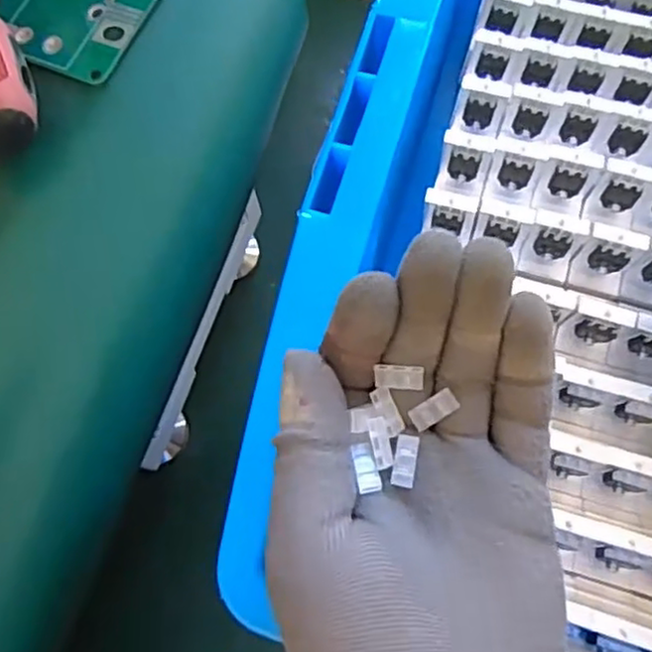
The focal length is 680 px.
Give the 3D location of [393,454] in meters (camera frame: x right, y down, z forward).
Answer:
(0.022, 0.041, 0.225)

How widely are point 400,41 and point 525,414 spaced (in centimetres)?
18.3

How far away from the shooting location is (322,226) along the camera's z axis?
28.6 cm

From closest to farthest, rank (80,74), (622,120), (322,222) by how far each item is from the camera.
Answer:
1. (80,74)
2. (322,222)
3. (622,120)

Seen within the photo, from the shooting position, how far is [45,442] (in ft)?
0.80

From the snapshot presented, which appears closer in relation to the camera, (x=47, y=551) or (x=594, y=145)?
(x=47, y=551)

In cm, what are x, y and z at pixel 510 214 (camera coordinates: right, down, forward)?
(8.7, -5.3, 31.9)

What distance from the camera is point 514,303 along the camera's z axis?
222mm

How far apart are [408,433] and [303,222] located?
4.03 inches

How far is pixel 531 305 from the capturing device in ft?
0.73

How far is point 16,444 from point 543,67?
31.2 centimetres

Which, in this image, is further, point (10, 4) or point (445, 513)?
point (10, 4)

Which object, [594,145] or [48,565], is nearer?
[48,565]

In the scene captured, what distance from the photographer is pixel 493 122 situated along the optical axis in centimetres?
36.3

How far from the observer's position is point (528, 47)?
350 millimetres

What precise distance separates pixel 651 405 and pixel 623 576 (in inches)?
3.04

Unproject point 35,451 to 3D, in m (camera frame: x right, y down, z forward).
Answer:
(-0.101, 0.043, 0.242)

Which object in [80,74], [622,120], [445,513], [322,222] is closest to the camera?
[445,513]

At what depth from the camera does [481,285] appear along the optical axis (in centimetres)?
21.6

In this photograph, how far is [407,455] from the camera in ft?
0.74

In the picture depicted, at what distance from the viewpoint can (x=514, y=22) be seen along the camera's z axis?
1.215 ft

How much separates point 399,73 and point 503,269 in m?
0.13

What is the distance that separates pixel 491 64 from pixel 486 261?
196 mm
